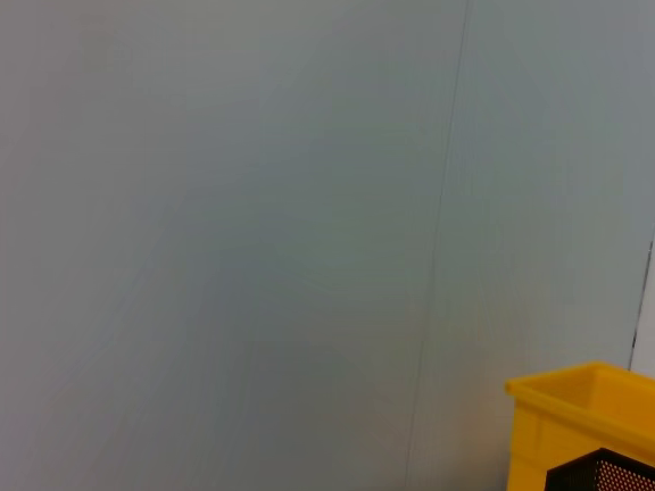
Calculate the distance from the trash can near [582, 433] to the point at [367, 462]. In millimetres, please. 163 mm
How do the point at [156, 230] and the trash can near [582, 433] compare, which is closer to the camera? the point at [156, 230]
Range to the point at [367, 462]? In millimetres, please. 549 mm
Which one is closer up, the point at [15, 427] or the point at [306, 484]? the point at [15, 427]
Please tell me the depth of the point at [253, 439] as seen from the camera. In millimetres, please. 471 mm
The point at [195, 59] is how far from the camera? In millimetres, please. 393 mm
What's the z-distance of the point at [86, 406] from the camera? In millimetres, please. 391 mm
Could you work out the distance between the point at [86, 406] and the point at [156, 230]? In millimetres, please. 106 mm
